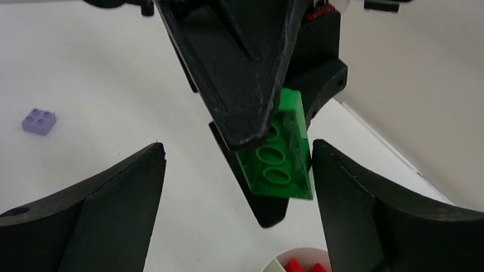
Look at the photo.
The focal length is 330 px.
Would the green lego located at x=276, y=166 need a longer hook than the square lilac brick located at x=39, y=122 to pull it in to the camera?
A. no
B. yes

A

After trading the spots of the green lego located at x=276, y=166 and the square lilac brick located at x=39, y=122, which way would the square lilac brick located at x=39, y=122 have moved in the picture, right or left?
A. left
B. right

B

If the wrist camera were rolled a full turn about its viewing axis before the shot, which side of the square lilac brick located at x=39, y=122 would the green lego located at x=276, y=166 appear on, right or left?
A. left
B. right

B

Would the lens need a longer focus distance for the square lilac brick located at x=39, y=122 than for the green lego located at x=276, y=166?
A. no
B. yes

B

